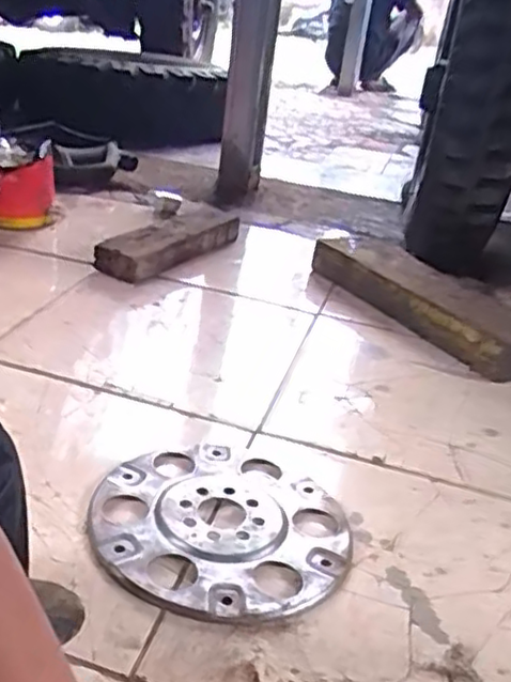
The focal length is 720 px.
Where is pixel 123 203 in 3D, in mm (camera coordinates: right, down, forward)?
(-319, -326, 1753)

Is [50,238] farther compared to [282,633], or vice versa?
[50,238]

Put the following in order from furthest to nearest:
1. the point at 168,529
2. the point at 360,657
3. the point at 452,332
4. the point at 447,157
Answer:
1. the point at 447,157
2. the point at 452,332
3. the point at 168,529
4. the point at 360,657

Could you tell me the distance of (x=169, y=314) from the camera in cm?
123.6

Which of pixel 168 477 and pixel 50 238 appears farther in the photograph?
pixel 50 238

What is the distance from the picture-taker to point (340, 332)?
1.264m

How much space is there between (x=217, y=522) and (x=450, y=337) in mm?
597

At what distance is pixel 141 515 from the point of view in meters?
0.731

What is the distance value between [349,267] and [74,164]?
79.8 centimetres

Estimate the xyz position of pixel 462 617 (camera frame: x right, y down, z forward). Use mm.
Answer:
(193, 259, 670)

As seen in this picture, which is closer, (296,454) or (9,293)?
(296,454)

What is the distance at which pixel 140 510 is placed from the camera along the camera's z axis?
73.4 cm

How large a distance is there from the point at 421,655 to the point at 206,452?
0.334m

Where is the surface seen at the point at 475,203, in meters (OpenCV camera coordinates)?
(0.380, -0.235, 1.335)

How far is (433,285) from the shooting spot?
49.99 inches

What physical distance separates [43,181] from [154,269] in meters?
0.346

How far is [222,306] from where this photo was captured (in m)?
1.284

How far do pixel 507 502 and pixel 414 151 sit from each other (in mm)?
1946

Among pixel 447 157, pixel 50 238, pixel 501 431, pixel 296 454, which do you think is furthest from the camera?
pixel 50 238

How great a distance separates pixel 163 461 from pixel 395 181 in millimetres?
1720

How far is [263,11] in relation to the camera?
1.734m

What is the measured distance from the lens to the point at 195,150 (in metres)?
2.218

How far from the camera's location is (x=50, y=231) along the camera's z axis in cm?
146.3
